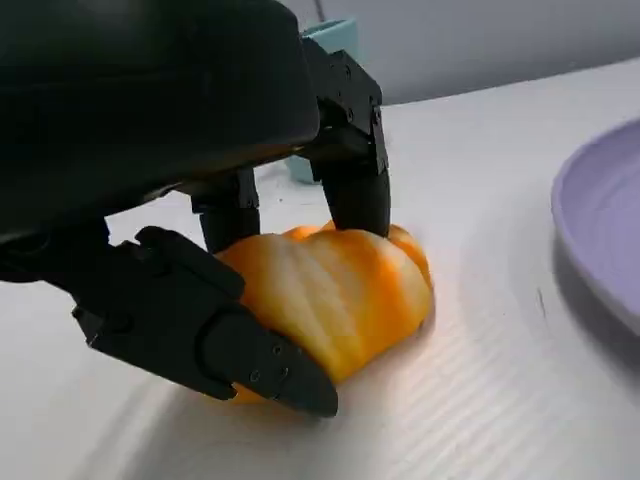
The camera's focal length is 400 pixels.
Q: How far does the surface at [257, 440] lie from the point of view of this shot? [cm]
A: 13.3
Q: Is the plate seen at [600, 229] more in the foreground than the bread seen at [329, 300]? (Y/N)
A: N
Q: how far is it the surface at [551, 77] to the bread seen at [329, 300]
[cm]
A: 32.9
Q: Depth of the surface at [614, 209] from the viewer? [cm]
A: 16.1
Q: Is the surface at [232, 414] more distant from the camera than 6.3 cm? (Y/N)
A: Y
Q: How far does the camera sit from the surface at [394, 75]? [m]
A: 0.408
